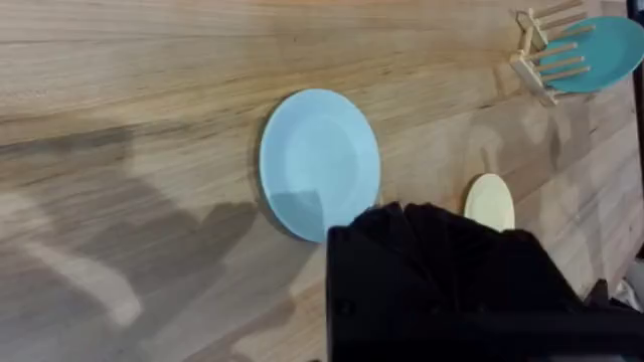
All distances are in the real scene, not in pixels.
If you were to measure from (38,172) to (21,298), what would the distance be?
0.194 ft

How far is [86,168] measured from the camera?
188mm

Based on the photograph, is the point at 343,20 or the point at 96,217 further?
the point at 343,20

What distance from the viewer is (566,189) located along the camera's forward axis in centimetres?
60.2

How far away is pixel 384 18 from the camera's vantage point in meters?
0.34

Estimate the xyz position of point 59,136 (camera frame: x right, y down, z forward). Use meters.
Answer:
(-0.129, -0.024, 0.182)

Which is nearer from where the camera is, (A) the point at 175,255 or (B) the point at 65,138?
(B) the point at 65,138

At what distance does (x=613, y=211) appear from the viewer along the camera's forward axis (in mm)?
760

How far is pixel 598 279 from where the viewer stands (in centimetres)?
69.2

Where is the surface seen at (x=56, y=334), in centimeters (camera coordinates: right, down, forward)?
(-12.7, 7.3, 17.8)

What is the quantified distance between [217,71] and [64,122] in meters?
0.09

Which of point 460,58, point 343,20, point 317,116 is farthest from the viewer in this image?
point 460,58

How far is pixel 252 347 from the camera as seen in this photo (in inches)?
9.57

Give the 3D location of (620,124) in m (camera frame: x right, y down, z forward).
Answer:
(0.664, -0.133, 0.807)

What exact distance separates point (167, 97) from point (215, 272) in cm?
11.0

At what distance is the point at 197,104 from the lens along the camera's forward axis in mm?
226

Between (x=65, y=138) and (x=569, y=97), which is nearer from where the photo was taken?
(x=65, y=138)

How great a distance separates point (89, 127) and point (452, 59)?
0.35 metres

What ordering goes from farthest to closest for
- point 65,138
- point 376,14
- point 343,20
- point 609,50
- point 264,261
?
point 609,50 > point 376,14 > point 343,20 > point 264,261 > point 65,138

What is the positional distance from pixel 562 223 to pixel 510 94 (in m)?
0.25

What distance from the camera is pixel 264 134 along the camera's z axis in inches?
9.68

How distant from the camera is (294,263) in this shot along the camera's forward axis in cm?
26.6

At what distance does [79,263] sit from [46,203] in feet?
0.11
